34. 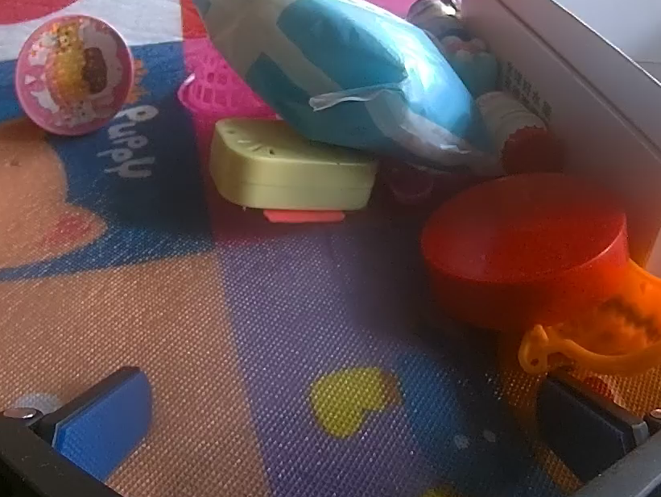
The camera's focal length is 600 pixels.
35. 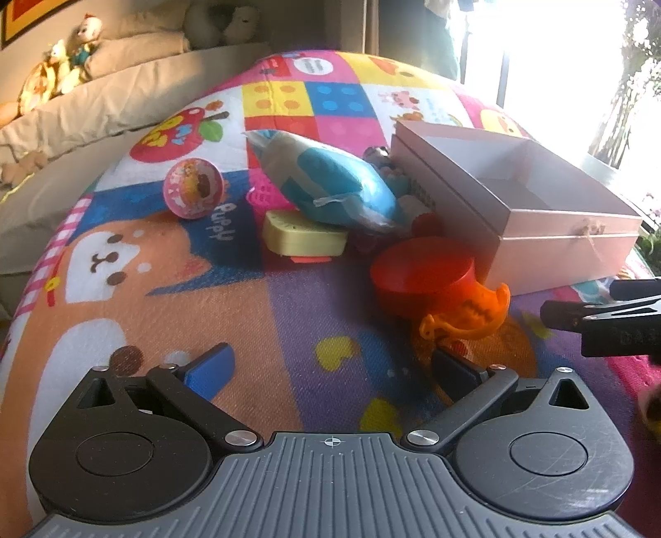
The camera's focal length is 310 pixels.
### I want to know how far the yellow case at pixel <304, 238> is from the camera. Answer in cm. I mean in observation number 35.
19.1 centimetres

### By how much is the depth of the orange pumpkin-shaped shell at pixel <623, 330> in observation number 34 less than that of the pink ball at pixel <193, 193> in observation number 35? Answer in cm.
9.9 centimetres

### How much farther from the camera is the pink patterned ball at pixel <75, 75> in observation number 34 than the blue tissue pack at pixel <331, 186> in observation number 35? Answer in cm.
6.6 centimetres

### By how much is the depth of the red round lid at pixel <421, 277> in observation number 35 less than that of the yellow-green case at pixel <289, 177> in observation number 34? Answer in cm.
2.8 centimetres

